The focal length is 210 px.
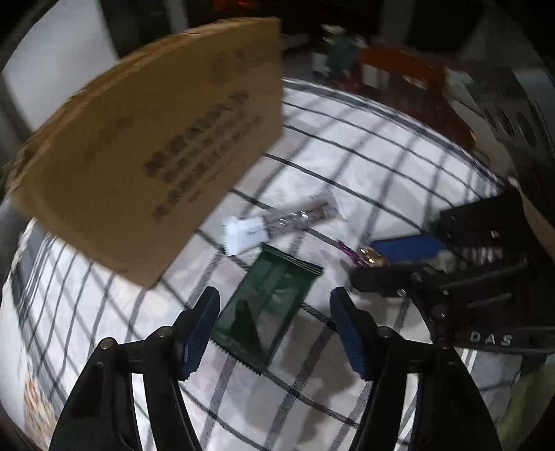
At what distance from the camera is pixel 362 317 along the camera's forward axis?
85mm

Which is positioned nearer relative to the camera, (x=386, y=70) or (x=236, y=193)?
(x=236, y=193)

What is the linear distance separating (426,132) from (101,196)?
40.2 centimetres

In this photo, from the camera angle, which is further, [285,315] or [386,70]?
[386,70]

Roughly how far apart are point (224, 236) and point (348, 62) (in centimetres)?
50.0

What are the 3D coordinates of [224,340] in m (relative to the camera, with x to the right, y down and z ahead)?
(-0.036, 0.075, 0.138)

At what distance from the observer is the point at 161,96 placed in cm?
8.8

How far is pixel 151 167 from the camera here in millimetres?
111

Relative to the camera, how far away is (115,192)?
95 mm

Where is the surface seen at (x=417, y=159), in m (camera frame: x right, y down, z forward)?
(0.186, -0.100, 0.221)

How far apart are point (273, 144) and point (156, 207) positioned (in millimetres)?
156

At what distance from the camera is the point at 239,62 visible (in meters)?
0.117

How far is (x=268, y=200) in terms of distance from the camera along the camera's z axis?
202 mm

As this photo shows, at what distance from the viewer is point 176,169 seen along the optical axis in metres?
0.130

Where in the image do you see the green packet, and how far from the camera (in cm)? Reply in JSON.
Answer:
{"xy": [267, 309], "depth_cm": 14.6}

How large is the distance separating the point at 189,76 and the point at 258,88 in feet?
0.253

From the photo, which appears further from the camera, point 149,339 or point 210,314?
point 210,314

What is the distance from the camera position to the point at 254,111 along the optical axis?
16.8cm
